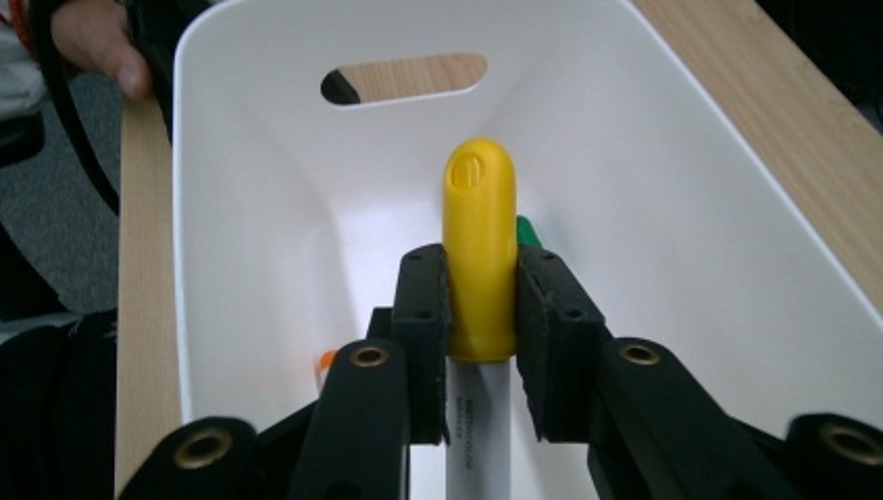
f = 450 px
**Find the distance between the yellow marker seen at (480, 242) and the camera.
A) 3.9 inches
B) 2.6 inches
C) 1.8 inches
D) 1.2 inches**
A

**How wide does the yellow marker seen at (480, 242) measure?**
0.6 inches

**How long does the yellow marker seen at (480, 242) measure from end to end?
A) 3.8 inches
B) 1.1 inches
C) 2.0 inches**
C

